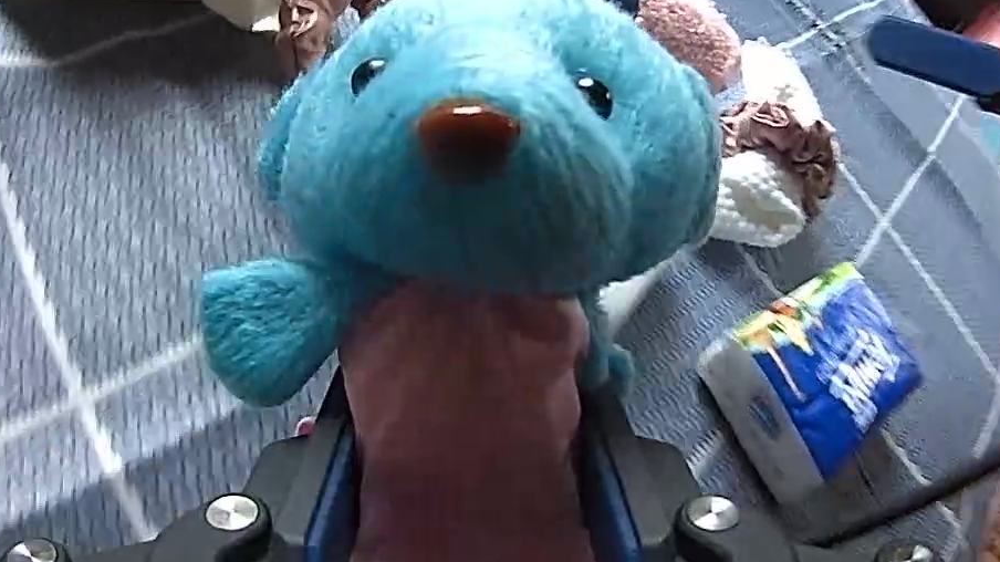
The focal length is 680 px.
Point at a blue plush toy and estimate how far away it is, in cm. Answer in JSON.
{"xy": [486, 139], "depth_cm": 7.9}
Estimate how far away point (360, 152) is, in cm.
8.7
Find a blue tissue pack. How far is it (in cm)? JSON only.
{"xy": [818, 383], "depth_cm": 17.8}
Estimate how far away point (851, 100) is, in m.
0.352
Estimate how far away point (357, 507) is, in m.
0.096
